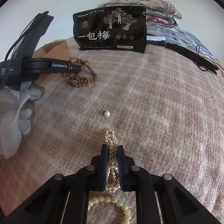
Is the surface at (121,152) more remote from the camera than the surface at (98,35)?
no
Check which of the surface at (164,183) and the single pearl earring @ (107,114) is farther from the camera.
the single pearl earring @ (107,114)
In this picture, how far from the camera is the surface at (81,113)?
161 mm
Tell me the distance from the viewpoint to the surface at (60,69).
132 mm
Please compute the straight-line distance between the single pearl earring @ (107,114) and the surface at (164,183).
117 mm
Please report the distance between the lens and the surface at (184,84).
181 mm
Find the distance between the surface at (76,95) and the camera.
186 mm
